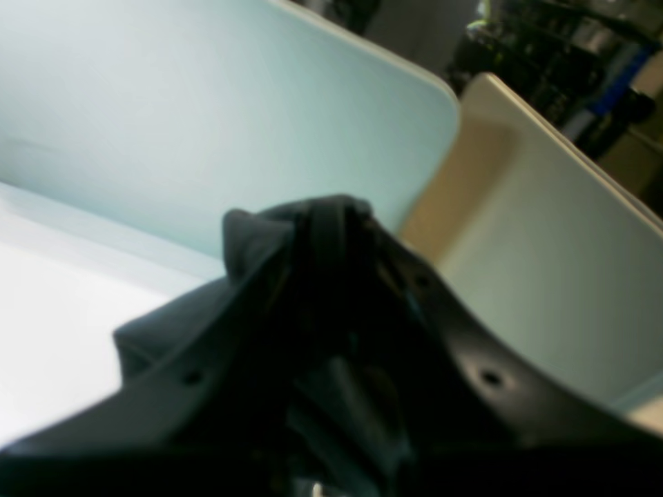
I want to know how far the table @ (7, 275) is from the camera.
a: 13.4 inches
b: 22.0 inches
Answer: b
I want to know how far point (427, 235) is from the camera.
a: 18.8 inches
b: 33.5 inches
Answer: b
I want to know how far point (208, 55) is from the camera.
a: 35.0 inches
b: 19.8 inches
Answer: b
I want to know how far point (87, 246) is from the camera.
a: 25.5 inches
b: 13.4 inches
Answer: a
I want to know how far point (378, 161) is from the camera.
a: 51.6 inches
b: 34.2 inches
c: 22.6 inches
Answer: c
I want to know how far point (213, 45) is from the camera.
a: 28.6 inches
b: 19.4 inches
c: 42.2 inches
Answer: b
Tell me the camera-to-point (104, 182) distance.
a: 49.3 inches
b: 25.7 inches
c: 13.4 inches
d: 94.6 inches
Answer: b
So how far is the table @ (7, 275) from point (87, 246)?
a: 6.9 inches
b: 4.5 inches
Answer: b
